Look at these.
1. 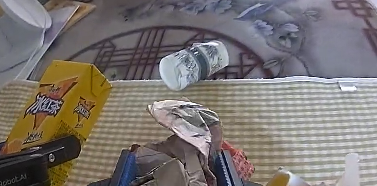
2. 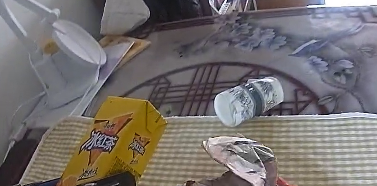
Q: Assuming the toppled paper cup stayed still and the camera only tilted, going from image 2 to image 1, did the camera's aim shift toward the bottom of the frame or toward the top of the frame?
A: Toward the bottom of the frame.
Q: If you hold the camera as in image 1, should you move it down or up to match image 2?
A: Up.
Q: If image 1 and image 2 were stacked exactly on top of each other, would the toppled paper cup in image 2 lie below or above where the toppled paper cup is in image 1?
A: Below.
